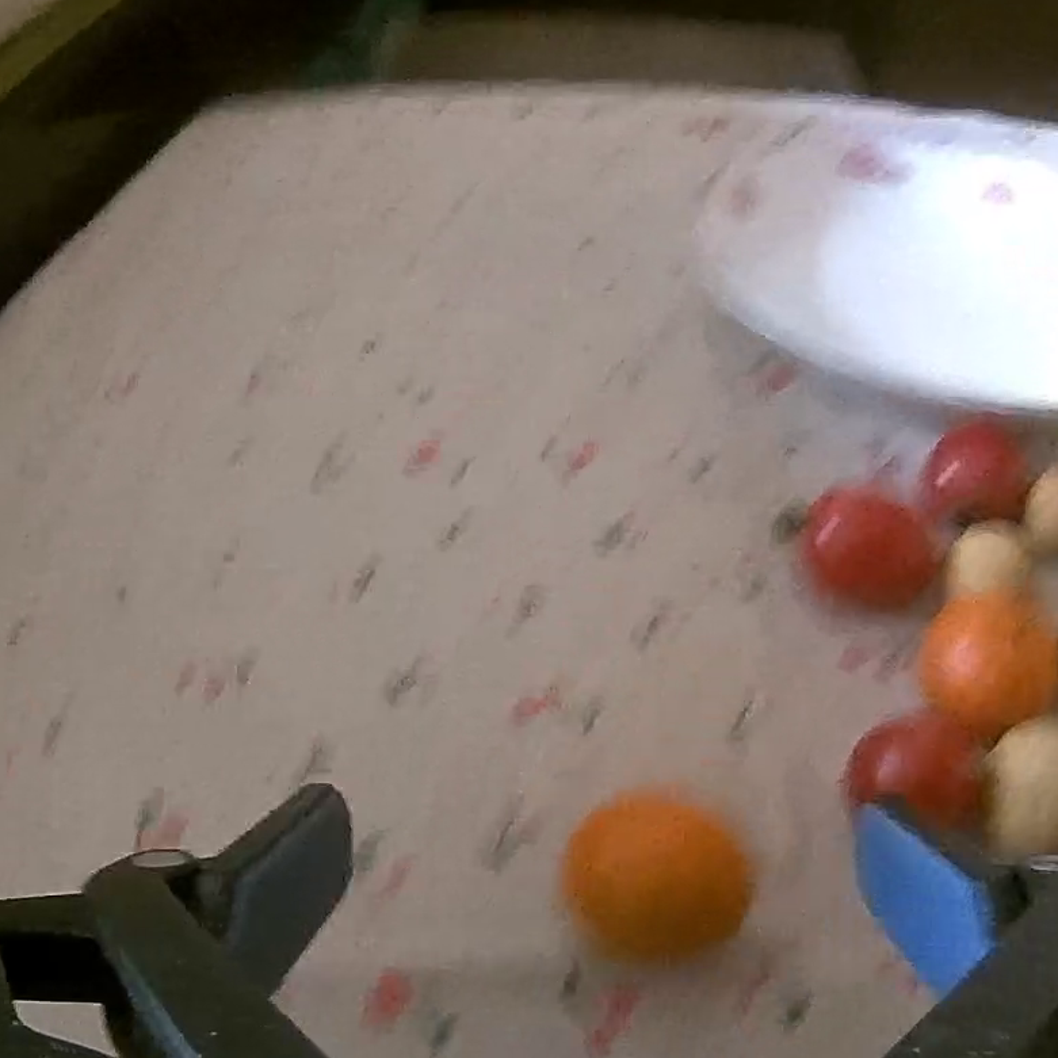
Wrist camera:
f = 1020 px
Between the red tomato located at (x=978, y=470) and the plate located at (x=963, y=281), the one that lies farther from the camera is the plate.
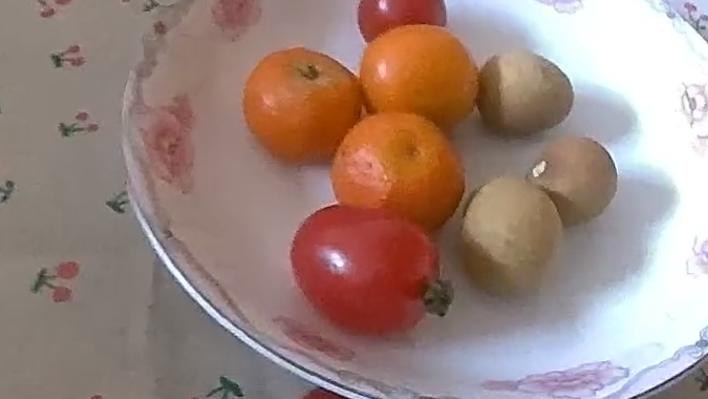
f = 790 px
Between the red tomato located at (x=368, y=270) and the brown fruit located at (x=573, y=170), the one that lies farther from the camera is the brown fruit.
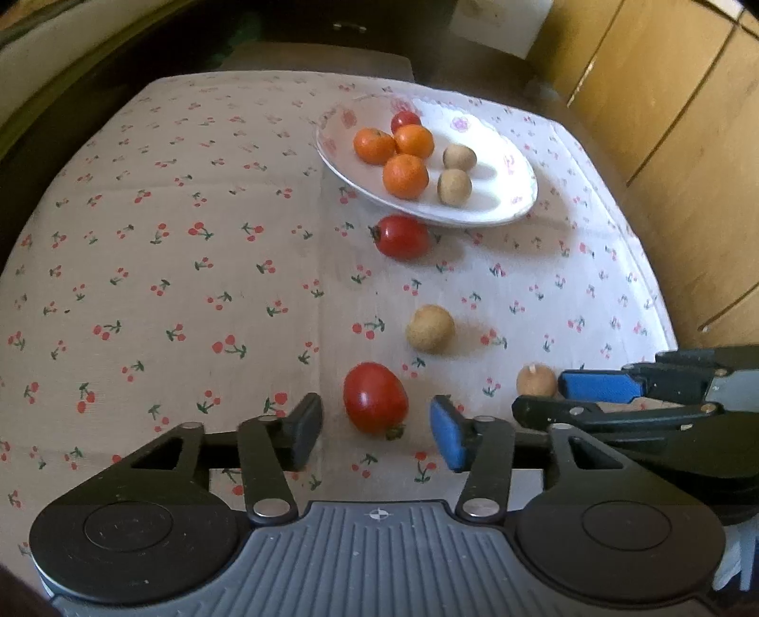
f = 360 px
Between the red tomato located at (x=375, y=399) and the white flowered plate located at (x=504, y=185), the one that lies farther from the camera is the white flowered plate.
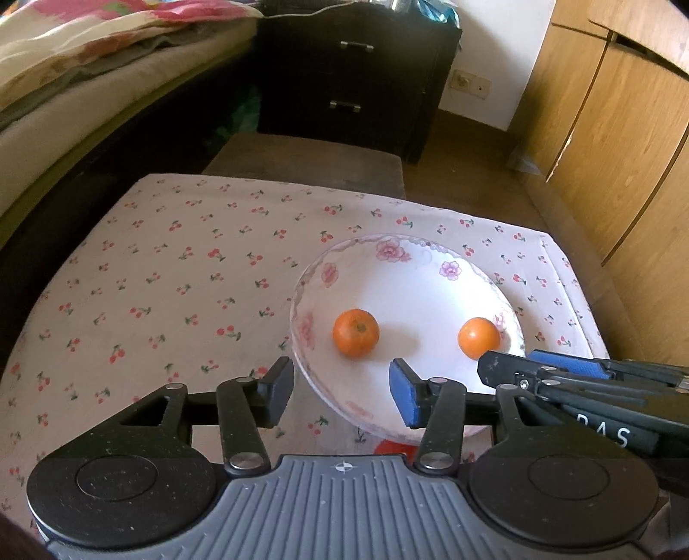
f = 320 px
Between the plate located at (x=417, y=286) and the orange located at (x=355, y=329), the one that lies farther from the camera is the plate.
